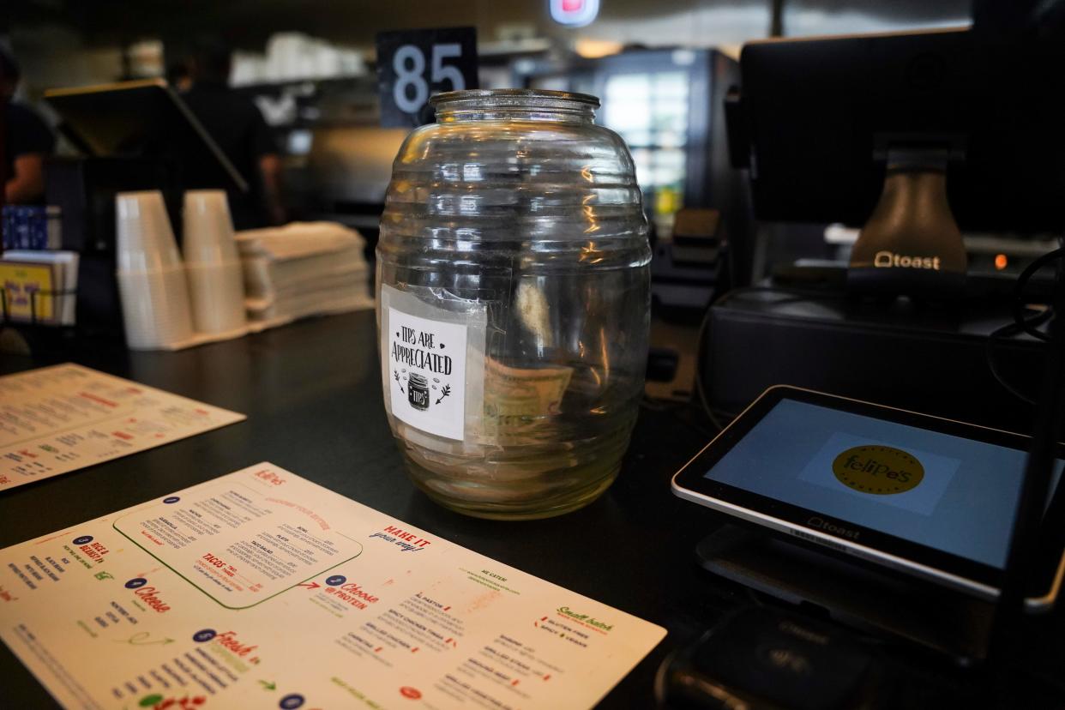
farther from viewpoint the stack of napkin @ (303, 272) vs the spot at (213, 519):
The stack of napkin @ (303, 272).
dist the stack of plastic cup @ (149, 273) to the stack of napkin @ (303, 272):
0.228 meters.
the tablet stand @ (851, 592) / the spot at (822, 516) distance:
0.059 meters.
